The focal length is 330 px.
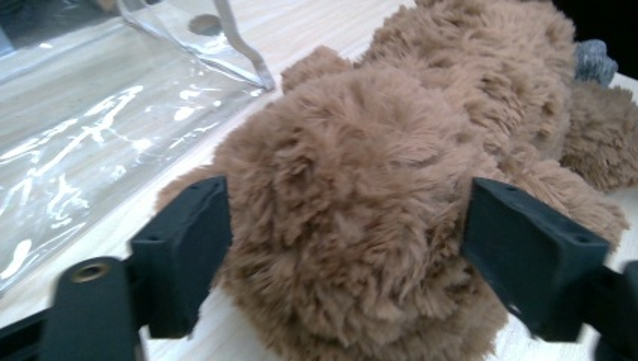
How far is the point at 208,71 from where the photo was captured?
315 mm

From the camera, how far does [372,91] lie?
10.4 centimetres

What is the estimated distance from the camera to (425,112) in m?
0.100

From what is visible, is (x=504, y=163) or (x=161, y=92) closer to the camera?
(x=504, y=163)

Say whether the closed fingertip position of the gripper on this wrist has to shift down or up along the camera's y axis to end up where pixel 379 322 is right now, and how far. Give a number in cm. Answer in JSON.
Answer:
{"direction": "down", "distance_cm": 3.9}

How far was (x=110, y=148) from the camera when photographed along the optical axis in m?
0.251

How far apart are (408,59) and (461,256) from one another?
0.118m

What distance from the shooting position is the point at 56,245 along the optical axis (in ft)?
0.661

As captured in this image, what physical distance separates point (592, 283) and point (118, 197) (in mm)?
251

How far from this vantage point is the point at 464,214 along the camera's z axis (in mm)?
92

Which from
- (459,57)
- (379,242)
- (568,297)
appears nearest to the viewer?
(568,297)

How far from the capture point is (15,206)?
0.215 meters

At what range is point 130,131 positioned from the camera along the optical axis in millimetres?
262

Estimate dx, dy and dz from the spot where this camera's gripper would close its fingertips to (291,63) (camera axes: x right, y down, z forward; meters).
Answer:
(-0.038, -0.124, 0.218)

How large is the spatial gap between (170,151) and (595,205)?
0.839 feet

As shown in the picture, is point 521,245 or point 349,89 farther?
point 349,89

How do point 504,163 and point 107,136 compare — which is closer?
point 504,163

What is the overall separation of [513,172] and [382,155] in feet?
0.201

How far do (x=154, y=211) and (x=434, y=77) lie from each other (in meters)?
0.192

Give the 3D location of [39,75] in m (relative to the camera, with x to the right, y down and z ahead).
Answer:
(-0.256, -0.095, 0.297)

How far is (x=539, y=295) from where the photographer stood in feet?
0.218

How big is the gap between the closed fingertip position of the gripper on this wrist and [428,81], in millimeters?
73

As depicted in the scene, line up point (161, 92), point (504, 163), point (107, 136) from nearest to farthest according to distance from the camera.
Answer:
point (504, 163), point (107, 136), point (161, 92)

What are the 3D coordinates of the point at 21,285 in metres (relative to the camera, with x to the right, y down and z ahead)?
(-0.171, 0.061, 0.187)

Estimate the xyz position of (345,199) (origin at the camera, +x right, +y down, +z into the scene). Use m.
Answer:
(0.008, 0.006, 0.091)

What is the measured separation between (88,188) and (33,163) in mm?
51

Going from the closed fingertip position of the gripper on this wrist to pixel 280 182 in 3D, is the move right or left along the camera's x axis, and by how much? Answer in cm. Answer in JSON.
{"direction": "left", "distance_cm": 2.2}
